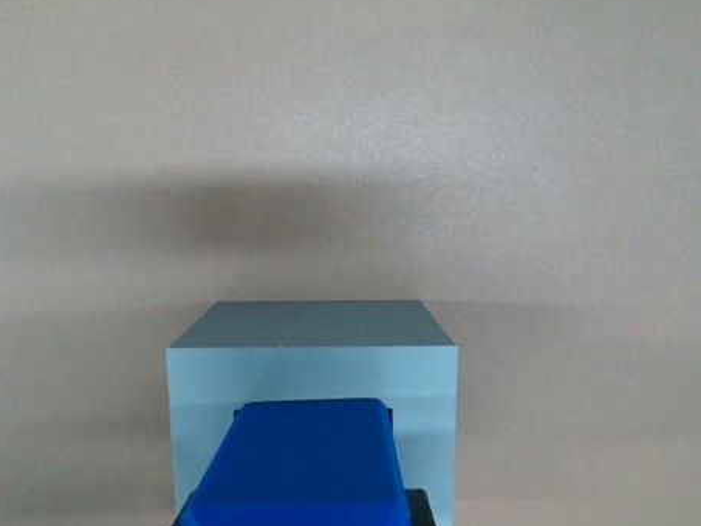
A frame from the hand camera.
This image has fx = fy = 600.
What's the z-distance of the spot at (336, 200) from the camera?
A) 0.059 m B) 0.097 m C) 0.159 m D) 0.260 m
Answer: D
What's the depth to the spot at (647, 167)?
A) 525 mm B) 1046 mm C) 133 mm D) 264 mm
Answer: D
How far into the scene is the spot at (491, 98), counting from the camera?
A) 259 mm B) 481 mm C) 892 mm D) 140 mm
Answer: A
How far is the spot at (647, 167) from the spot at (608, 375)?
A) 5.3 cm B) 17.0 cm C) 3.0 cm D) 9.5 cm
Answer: D
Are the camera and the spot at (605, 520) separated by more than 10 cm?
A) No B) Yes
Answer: B
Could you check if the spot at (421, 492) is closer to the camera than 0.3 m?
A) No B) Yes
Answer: B
